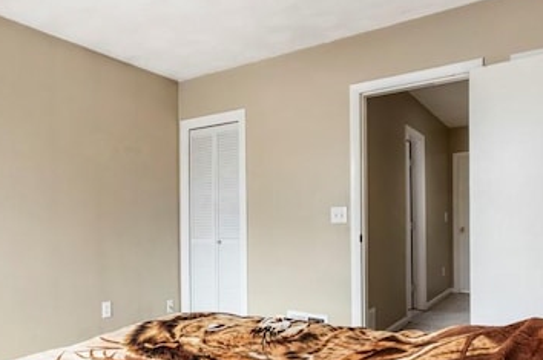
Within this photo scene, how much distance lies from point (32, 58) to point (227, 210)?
1.93 m

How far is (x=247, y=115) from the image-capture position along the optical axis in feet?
12.8

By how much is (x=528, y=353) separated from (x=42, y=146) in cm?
302

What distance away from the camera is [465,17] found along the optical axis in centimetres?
310

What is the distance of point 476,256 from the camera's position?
2.81 m

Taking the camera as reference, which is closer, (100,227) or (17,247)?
(17,247)

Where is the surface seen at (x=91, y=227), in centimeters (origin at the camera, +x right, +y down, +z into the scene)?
(-142, 38, 332)

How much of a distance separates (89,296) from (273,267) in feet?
4.92

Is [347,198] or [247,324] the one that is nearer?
[247,324]

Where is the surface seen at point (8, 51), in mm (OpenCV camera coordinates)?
(-1763, -851, 2904)

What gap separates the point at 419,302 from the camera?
5235 millimetres

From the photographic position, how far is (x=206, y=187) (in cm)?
411

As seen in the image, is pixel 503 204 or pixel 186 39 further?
pixel 186 39

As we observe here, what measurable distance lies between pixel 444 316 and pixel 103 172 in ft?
12.7

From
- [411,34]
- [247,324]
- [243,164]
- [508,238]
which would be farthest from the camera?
[243,164]

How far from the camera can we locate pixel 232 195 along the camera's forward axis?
13.0 ft

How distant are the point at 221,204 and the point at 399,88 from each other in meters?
1.74

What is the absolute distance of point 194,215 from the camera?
416cm

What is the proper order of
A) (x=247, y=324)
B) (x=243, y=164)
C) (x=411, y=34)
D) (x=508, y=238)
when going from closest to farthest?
(x=247, y=324), (x=508, y=238), (x=411, y=34), (x=243, y=164)

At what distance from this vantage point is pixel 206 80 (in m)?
4.18

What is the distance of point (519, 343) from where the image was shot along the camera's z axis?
1226 millimetres

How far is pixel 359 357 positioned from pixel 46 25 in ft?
9.68

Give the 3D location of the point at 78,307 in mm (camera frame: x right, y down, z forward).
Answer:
(-1467, 967, 3133)
